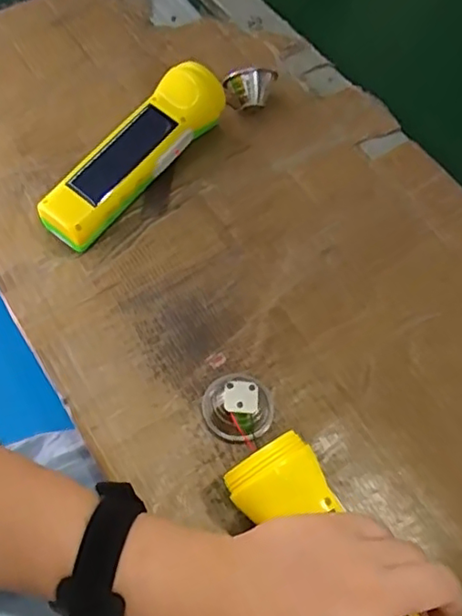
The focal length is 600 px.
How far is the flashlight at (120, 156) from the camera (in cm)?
44.6
